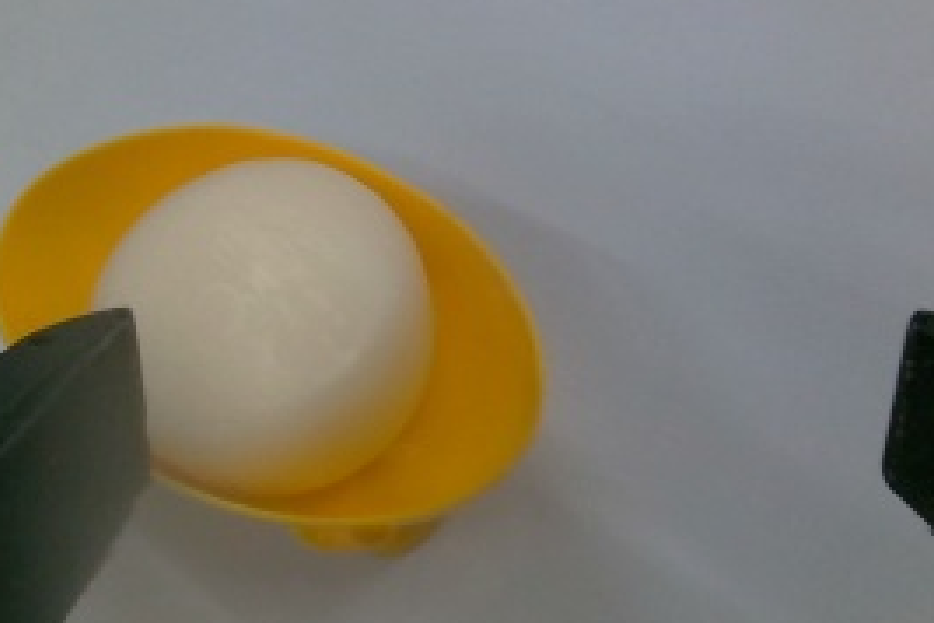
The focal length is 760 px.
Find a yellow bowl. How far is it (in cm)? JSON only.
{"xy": [463, 442], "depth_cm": 15.4}
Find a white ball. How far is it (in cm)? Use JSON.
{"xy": [267, 267], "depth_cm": 14.3}
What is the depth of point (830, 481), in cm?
17.1
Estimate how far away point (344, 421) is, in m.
0.142
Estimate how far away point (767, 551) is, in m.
0.165
